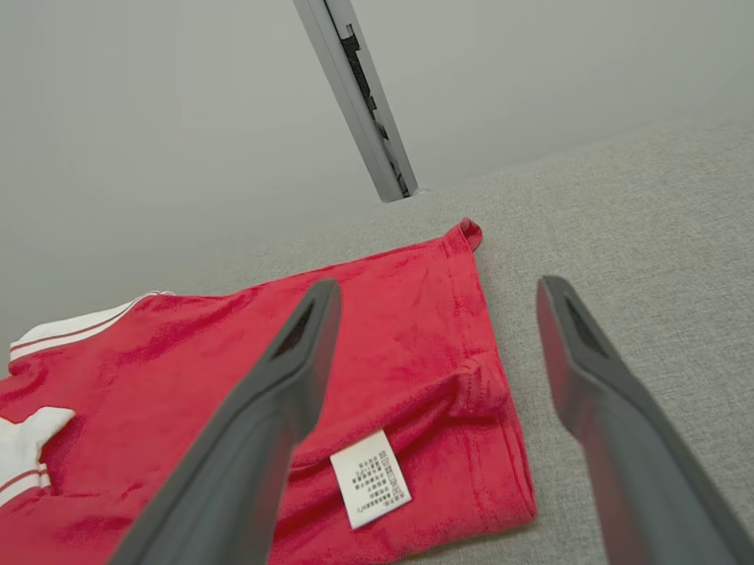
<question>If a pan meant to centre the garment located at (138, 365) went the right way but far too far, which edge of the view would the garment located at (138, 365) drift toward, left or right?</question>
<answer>right</answer>
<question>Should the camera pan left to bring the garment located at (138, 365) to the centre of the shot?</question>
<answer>yes</answer>
